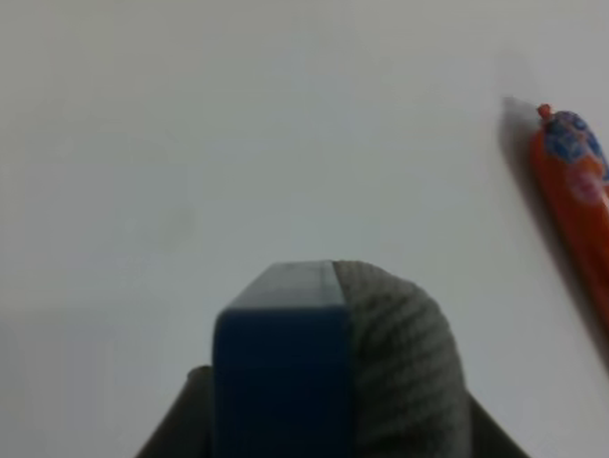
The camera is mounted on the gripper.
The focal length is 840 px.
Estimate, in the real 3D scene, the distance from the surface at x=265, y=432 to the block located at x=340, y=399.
8 mm
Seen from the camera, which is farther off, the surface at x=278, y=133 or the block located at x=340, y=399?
The surface at x=278, y=133
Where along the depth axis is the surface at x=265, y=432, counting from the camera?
81 mm
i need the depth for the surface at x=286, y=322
81 mm
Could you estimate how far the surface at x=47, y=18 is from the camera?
252 mm
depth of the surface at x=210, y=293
281 mm
